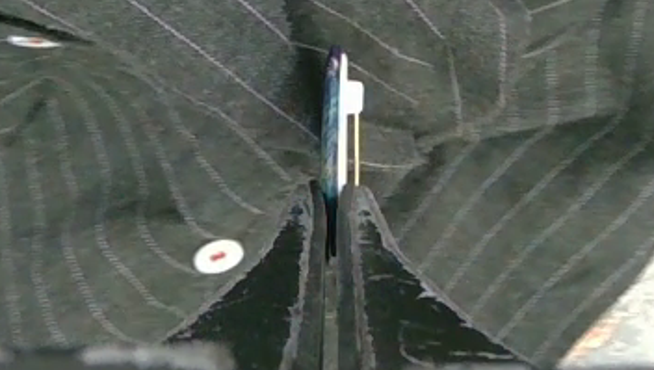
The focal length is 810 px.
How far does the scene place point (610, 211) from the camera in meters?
0.237

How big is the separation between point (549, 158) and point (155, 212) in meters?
0.120

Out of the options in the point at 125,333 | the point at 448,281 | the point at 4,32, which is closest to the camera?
the point at 4,32

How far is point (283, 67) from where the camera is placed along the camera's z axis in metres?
0.149

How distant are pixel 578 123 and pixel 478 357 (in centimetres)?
18.0

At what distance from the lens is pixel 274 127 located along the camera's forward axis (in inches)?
6.37

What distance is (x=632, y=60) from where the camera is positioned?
0.745ft

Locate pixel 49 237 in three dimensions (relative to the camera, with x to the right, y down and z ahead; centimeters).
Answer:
(-7.1, 1.3, 21.0)

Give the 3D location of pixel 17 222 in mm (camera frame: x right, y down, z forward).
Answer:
(-84, 10, 221)

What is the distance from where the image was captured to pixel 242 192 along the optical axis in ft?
0.608

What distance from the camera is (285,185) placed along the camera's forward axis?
188 mm

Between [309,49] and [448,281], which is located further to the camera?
[448,281]

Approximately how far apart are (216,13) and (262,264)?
5.1 centimetres

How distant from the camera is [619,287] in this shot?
247mm

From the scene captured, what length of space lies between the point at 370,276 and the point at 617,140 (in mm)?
158

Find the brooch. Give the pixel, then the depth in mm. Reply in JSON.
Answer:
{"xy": [333, 114], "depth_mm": 141}

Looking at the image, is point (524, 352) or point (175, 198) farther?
point (524, 352)

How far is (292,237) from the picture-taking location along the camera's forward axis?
4.65 inches
